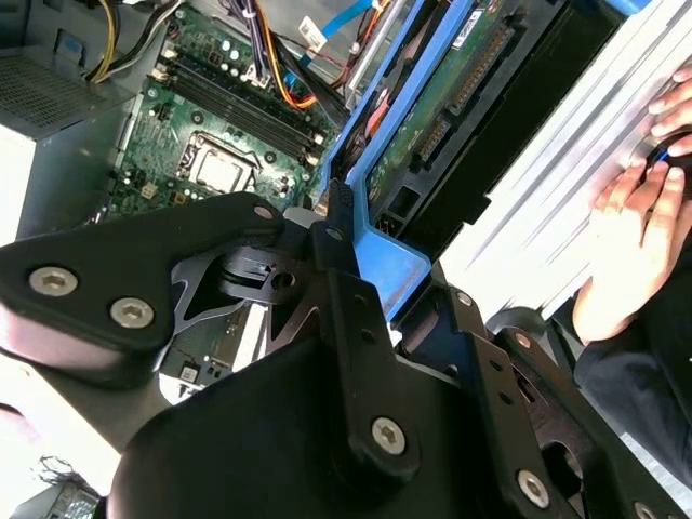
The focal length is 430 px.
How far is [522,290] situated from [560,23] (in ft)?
1.494

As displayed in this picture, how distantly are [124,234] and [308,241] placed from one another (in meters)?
0.048

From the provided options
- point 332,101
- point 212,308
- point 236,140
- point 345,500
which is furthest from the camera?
point 236,140

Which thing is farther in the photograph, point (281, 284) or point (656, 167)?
point (656, 167)

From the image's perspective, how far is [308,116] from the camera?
38.6 centimetres

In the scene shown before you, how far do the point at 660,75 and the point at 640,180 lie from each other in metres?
0.096

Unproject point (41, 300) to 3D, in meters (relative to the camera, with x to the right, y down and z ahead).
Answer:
(-0.045, 0.007, 0.064)

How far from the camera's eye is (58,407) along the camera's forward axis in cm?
6.4

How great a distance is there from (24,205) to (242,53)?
20.6 cm

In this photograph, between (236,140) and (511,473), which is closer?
(511,473)

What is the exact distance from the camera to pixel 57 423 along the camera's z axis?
66 mm

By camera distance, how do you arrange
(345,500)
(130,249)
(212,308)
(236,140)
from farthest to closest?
(236,140) > (212,308) > (130,249) > (345,500)

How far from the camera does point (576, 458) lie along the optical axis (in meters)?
0.095

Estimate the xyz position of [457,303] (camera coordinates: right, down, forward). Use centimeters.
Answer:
(3.3, 1.4, 12.6)

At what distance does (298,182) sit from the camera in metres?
0.426

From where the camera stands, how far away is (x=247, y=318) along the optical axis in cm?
47.4

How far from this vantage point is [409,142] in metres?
0.136

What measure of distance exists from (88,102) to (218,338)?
0.771 ft

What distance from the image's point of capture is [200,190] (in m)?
0.430

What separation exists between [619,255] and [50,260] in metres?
0.501

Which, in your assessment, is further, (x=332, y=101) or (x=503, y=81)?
(x=332, y=101)

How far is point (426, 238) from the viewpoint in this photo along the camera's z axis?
13.8 cm

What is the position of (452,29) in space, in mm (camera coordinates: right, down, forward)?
(33, -70, 132)
